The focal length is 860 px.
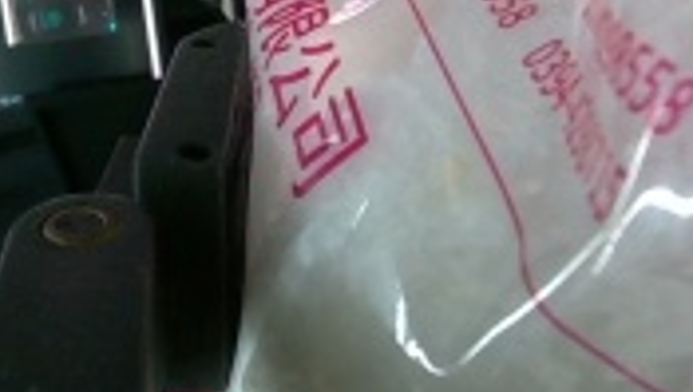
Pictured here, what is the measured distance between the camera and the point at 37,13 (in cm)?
197.5

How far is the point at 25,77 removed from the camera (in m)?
2.03

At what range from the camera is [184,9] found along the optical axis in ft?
6.49

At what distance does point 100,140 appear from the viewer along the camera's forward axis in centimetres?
209.3

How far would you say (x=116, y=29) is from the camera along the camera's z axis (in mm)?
2004
